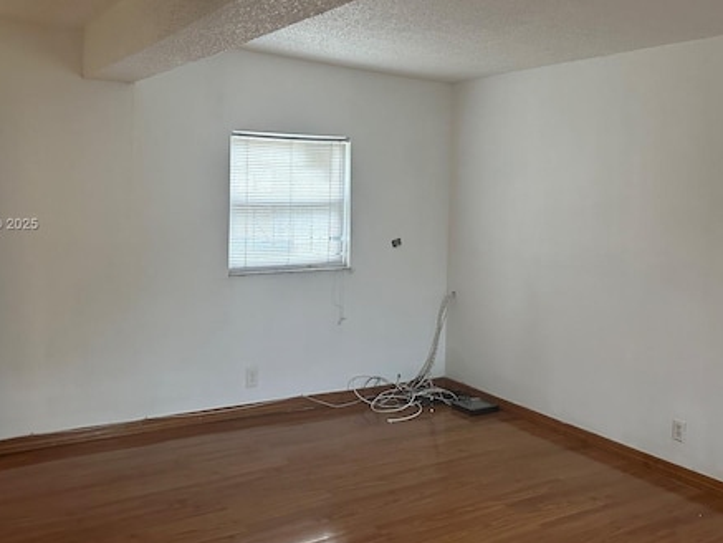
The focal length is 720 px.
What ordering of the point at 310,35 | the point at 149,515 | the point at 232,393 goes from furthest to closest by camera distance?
the point at 232,393 → the point at 310,35 → the point at 149,515

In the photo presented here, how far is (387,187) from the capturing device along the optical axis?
5130 mm

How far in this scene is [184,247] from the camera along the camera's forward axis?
14.3ft

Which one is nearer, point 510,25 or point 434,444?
point 510,25

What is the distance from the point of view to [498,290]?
5047 mm

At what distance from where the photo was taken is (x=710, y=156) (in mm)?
3656

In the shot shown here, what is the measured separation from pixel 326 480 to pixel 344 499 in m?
0.23

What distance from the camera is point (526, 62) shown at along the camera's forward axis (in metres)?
4.42

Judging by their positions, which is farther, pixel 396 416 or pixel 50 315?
pixel 396 416

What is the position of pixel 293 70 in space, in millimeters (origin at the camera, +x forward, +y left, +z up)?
(4608, 443, 1313)

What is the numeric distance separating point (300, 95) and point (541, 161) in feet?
5.37

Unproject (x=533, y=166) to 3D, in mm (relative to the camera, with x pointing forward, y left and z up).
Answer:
(4716, -1136, 696)

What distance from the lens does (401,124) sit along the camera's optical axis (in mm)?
5128

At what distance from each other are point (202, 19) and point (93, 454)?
8.19ft

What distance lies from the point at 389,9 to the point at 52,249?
2248mm

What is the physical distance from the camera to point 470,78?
16.7 ft

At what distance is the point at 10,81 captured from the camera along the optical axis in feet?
12.3

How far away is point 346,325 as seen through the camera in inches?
199

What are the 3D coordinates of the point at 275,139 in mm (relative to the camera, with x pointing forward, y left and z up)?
(4618, 559, 857)

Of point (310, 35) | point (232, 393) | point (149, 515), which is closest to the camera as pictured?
point (149, 515)

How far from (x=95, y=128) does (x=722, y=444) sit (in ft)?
12.2

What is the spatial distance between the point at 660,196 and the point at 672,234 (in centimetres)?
22
